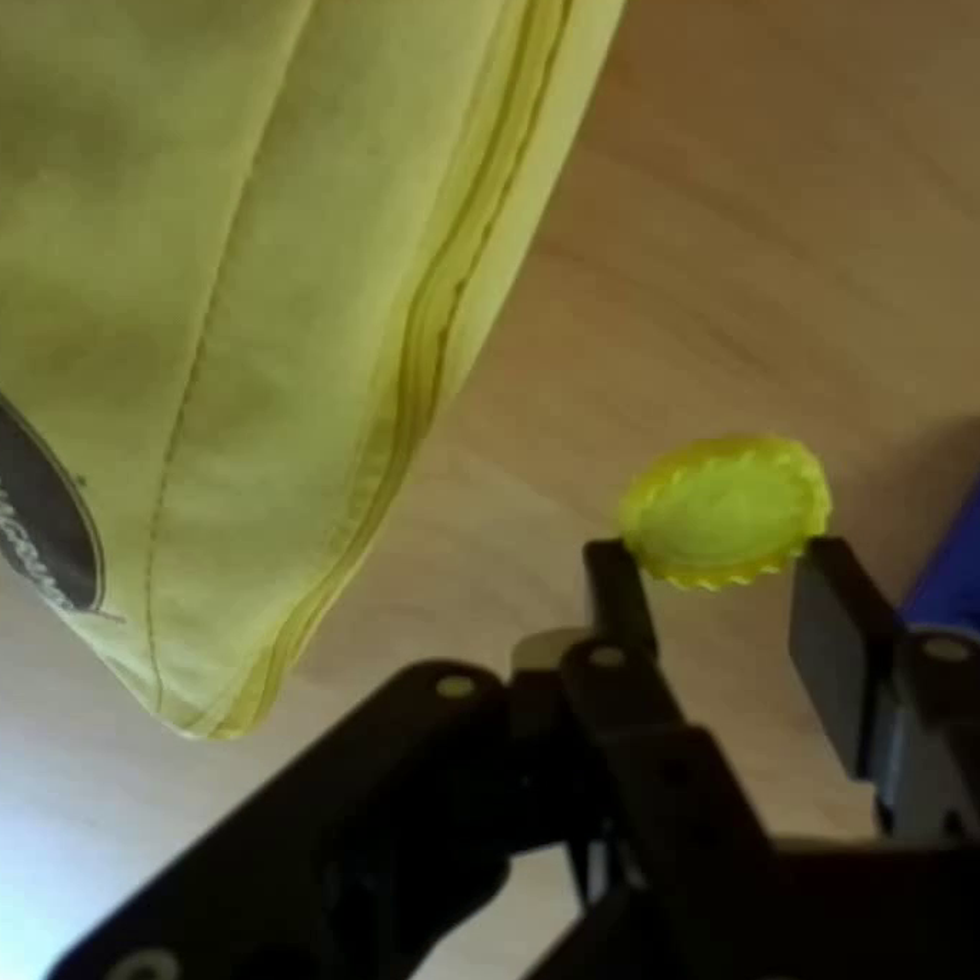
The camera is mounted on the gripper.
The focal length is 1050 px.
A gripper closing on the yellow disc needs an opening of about 1.3 inches.
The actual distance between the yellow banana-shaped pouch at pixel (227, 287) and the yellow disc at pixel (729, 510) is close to 3.1 inches.
